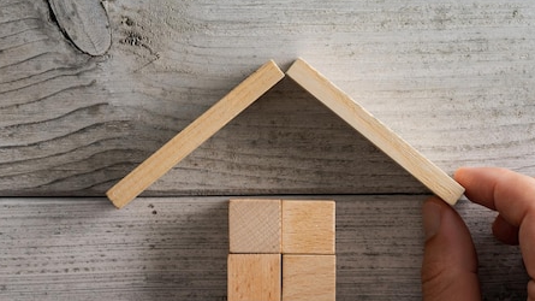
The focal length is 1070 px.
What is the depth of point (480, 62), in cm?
45.2
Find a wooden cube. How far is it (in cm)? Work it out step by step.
Position in the image: (255, 226)
Edge pixels: (250, 199), (259, 253)
Apparent span = sqrt((259 - 250)^2 + (253 - 199)^2) = 55 px
True span ≈ 2.2 cm
Distance = focal length * true span / apparent span = 1070 * 2.2 / 55 = 42.8 cm
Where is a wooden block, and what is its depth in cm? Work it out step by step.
Position in the image: (375, 131)
Edge pixels: (291, 65), (458, 198)
Apparent span = sqrt((458 - 291)^2 + (198 - 65)^2) = 213 px
True span ≈ 8.3 cm
Distance = focal length * true span / apparent span = 1070 * 8.3 / 213 = 41.7 cm
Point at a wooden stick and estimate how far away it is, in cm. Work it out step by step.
Position in the image: (195, 134)
Edge pixels: (111, 201), (278, 68)
Apparent span = sqrt((278 - 111)^2 + (201 - 68)^2) = 213 px
True span ≈ 8.4 cm
Distance = focal length * true span / apparent span = 1070 * 8.4 / 213 = 42.2 cm
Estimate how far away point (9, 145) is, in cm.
44.6
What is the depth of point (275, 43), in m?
0.45
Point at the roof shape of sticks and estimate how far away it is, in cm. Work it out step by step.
Position in the image: (250, 98)
Edge pixels: (106, 194), (459, 184)
Apparent span = sqrt((459 - 106)^2 + (194 - 184)^2) = 353 px
True span ≈ 13.8 cm
Distance = focal length * true span / apparent span = 1070 * 13.8 / 353 = 41.8 cm
